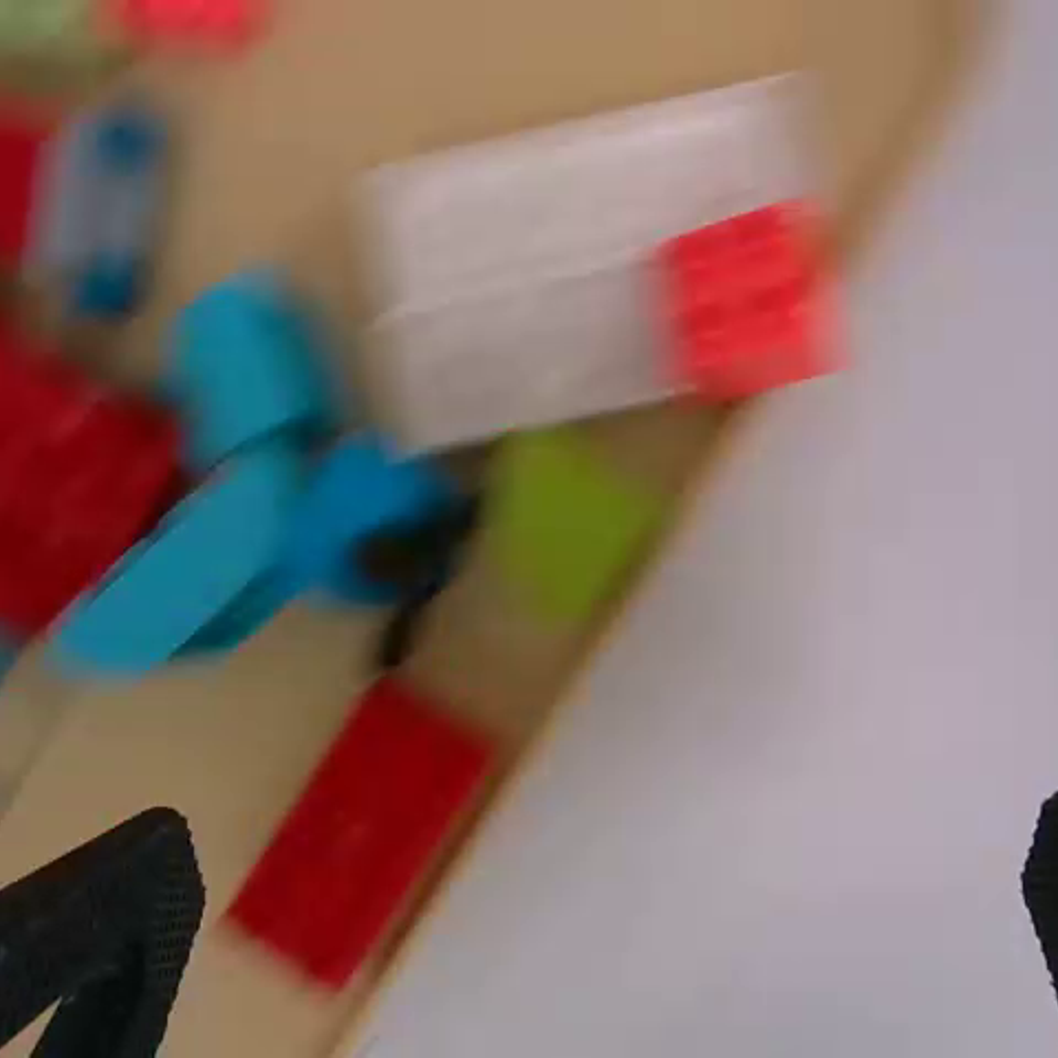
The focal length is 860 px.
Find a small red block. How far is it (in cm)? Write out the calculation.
Pixel: (746, 303)
Opposite edges: (736, 216), (761, 390)
Size in the image = sqrt((761 - 736)^2 + (390 - 216)^2) = 176 px
Actual size ≈ 3.6 cm
Distance from the camera = focal length * actual size / size in the image = 860 * 3.6 / 176 = 17.6 cm
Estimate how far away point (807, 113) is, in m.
0.206
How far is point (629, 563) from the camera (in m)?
0.201
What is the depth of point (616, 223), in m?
0.189
